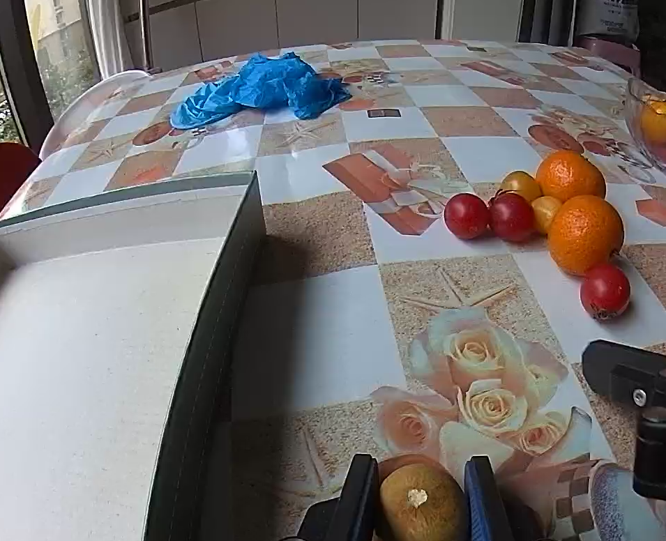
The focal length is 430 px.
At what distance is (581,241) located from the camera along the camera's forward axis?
0.513ft

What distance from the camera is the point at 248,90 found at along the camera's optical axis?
13.97 inches

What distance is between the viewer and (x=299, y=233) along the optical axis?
0.705 feet

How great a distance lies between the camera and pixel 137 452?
129 mm

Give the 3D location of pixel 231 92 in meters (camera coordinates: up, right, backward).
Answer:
(0.164, -0.098, -0.365)

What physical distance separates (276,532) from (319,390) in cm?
5.1

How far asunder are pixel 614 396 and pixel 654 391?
0.028 meters

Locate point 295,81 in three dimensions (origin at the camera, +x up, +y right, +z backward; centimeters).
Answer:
(15.8, -3.7, -33.6)

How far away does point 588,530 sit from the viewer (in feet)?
0.306

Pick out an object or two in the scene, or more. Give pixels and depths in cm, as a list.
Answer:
- patterned tablecloth (312, 300): 17.8 cm
- brown kiwi (422, 514): 8.7 cm
- lone tomato (605, 291): 14.4 cm

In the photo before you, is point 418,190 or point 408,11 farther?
point 408,11

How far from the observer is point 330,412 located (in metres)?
0.137

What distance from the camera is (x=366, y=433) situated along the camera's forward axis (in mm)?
129

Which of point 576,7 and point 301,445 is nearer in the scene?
point 301,445

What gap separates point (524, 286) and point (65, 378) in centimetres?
20.4

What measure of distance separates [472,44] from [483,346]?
1.828 feet

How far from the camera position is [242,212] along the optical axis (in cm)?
17.2

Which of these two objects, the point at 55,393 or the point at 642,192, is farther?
the point at 642,192
